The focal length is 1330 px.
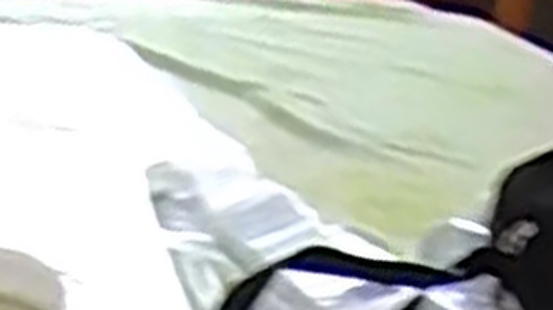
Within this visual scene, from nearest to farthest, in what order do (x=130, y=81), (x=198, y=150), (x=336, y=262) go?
(x=336, y=262) < (x=198, y=150) < (x=130, y=81)

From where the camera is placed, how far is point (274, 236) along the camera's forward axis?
1035mm

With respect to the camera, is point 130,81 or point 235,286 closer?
point 235,286

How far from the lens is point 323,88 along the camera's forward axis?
146.4cm

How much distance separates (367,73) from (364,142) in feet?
0.598

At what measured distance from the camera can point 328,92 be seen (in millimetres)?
1462

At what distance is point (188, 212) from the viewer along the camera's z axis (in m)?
1.099

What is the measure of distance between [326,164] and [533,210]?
357 millimetres

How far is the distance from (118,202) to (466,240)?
300 millimetres

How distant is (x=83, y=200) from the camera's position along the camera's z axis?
1.127m

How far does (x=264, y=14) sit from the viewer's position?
1586 millimetres

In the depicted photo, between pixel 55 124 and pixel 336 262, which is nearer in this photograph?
pixel 336 262

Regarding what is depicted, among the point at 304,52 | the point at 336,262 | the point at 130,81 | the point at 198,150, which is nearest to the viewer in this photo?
the point at 336,262

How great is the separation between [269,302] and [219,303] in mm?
36

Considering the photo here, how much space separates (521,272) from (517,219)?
0.123 ft

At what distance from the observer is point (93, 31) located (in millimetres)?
1535

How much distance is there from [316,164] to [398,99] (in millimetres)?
218

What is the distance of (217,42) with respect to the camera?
1577 mm

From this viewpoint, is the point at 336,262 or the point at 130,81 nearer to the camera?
the point at 336,262

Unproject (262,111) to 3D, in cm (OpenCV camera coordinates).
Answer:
(-1.4, -4.5, 137.0)

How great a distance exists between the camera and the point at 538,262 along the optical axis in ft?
2.967

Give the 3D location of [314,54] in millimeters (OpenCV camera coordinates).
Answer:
(43, -114, 1511)

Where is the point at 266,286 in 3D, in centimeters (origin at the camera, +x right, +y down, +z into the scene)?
(-0.7, 9.4, 94.1)
